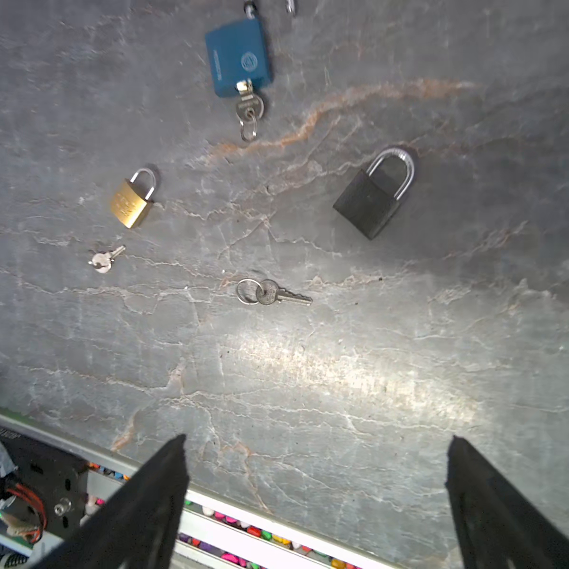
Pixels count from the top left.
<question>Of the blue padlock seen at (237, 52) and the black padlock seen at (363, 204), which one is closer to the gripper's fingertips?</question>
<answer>The black padlock</answer>
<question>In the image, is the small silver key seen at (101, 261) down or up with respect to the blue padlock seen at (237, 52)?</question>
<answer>Down</answer>
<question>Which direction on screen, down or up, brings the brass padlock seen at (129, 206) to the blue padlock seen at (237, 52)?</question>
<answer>Up</answer>
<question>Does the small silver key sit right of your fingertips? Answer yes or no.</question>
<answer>No</answer>
